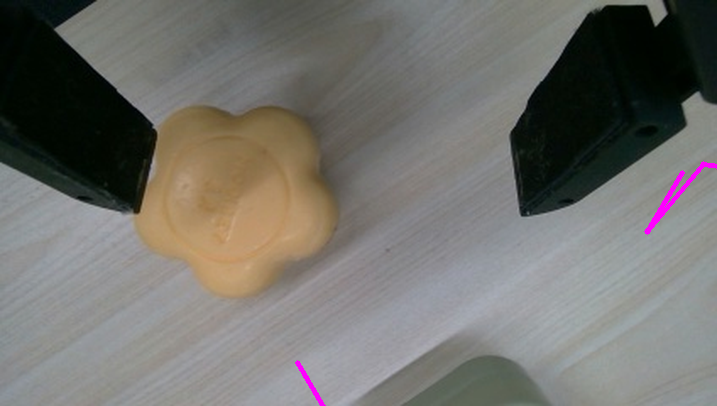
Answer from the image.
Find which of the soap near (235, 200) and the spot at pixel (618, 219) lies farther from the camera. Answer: My answer is the spot at pixel (618, 219).
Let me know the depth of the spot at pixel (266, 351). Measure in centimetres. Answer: The camera is 15 centimetres from the spot at pixel (266, 351).
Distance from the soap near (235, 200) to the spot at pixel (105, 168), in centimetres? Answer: Around 4 centimetres, point to point.
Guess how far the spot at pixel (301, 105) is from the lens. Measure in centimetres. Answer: About 15 centimetres from the camera.
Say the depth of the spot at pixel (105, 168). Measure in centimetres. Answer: Roughly 8 centimetres.
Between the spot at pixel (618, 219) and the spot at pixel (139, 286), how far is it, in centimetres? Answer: 20 centimetres
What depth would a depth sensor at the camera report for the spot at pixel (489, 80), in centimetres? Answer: The camera is 15 centimetres from the spot at pixel (489, 80).
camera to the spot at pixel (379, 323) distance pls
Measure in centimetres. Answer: Depth: 15 centimetres.
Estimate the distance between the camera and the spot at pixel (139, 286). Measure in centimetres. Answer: Somewhere near 15 centimetres.
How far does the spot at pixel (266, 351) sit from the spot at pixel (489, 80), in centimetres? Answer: Roughly 14 centimetres in a straight line.
